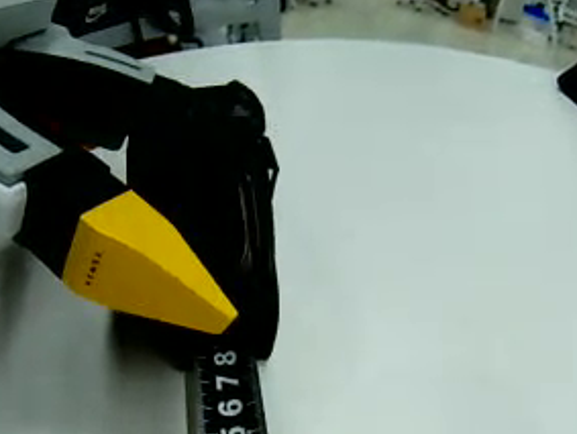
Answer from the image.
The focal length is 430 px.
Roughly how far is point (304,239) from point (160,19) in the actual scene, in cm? Somewhere around 109.9 centimetres.
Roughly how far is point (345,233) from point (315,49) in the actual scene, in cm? Somewhere around 31.8 centimetres.
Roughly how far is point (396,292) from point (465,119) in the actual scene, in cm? Somewhere around 19.8 centimetres.
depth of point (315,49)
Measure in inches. It's roughly 18.1 inches from the lens.
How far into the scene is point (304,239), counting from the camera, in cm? The camera is 20.7 centimetres from point (304,239).
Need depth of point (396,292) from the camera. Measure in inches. I'd estimate 7.2 inches.
